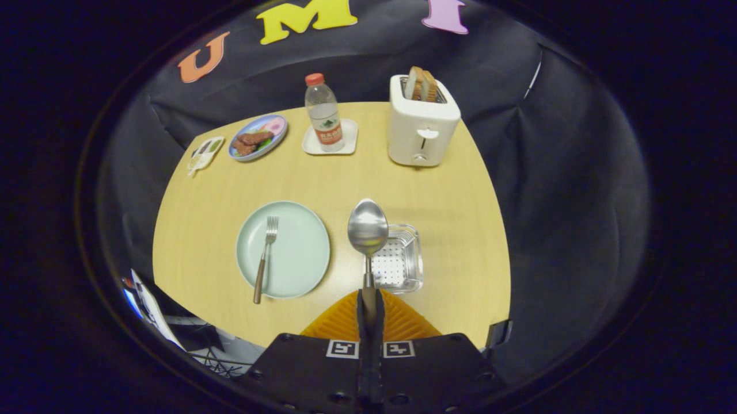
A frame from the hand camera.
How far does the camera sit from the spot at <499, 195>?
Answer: 71.9 centimeters.
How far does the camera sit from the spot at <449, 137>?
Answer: 30.2 centimeters.
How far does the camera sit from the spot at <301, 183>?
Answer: 38.2 centimeters.
